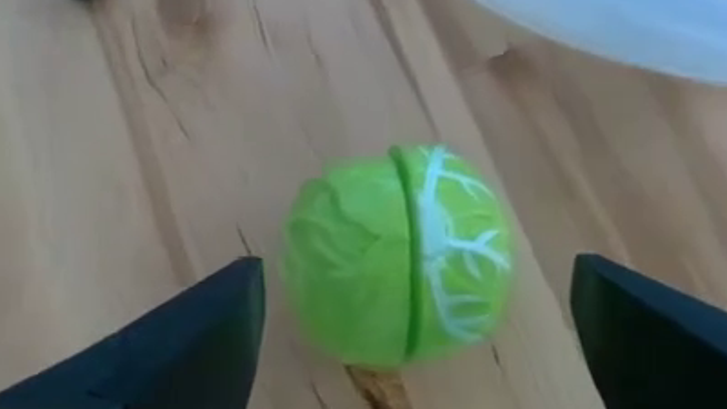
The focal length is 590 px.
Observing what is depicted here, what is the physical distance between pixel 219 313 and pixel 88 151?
118 mm

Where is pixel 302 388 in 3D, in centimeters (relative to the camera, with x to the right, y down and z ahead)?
(-1.6, 4.8, 15.9)

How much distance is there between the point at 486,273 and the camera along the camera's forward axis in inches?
4.96

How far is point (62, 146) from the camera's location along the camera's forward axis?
17.9 centimetres

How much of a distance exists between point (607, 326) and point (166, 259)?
0.121 meters

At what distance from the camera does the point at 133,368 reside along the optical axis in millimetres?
66

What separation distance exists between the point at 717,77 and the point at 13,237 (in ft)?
0.658

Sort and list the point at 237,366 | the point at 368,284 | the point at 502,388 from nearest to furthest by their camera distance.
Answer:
the point at 237,366 → the point at 368,284 → the point at 502,388

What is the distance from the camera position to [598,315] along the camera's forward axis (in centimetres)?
9.7

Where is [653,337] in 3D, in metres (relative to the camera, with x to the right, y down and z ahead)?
(0.040, 0.018, 0.082)

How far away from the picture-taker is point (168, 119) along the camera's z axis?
0.582ft

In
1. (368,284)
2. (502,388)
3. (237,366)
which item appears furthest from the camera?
(502,388)

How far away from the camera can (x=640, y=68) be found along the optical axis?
0.544 ft

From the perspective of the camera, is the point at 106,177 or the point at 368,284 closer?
the point at 368,284

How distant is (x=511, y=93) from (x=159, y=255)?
110mm

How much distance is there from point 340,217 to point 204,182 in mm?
63

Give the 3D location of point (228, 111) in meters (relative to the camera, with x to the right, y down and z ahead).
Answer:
(-0.040, -0.028, 0.176)

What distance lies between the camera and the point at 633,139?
16.2 cm

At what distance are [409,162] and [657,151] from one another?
0.253 feet

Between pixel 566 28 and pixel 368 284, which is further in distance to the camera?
pixel 566 28

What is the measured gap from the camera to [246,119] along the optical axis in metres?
0.175

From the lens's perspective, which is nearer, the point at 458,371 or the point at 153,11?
the point at 458,371

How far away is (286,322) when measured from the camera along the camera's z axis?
16.3 centimetres
